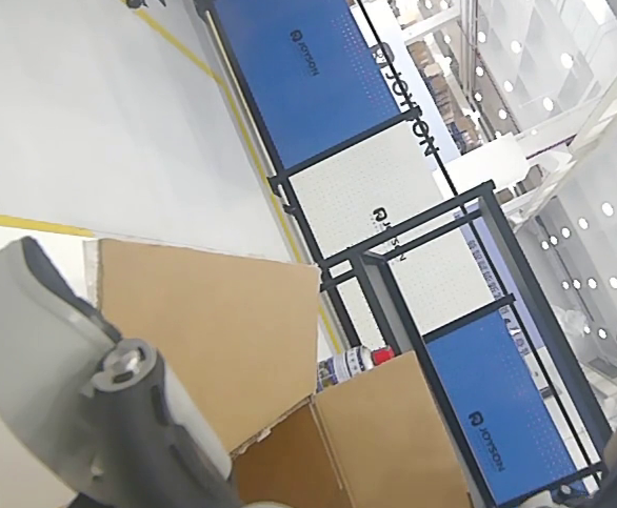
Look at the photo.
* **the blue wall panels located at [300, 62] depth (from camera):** 3.62 m
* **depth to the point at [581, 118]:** 6.20 m
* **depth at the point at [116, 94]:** 2.22 m
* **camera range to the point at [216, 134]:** 3.09 m
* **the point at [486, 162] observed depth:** 6.41 m
